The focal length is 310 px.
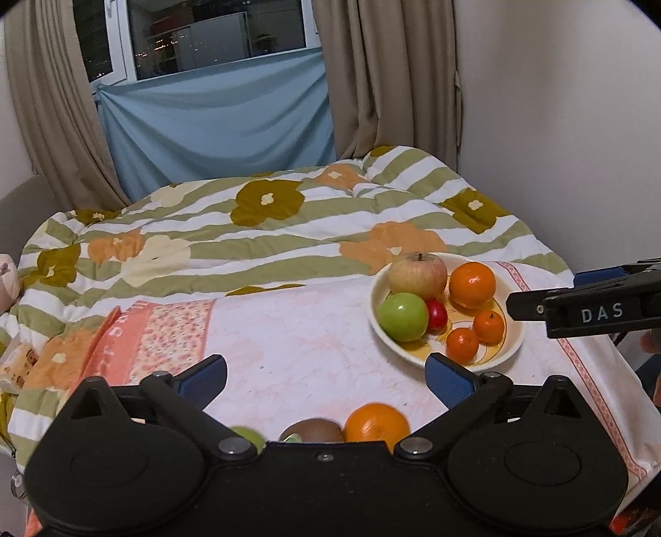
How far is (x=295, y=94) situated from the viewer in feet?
4.162

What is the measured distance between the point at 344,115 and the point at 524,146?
0.764 metres

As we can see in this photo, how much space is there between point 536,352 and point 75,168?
1798 mm

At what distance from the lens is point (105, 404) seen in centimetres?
6.8

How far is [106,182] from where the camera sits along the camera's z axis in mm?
1172

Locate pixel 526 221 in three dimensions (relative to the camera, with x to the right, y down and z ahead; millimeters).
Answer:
(801, -263, 1023)

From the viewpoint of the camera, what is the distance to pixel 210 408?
0.299 metres

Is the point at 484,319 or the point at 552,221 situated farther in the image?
the point at 552,221

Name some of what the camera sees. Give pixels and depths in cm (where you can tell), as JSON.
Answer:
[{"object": "fuzzy kiwi", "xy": [312, 430], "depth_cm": 23.2}, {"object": "green fruit", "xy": [248, 436]}]

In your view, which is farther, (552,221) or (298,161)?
(298,161)

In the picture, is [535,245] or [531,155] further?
[531,155]

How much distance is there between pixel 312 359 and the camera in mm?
342

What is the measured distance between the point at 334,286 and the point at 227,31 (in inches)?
56.23

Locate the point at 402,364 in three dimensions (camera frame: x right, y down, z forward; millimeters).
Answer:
(85, 85, 325)

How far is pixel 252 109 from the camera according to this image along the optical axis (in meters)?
1.277

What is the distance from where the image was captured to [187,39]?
1.002 meters

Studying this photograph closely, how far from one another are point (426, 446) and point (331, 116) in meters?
1.579

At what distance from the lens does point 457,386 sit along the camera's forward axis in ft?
0.342
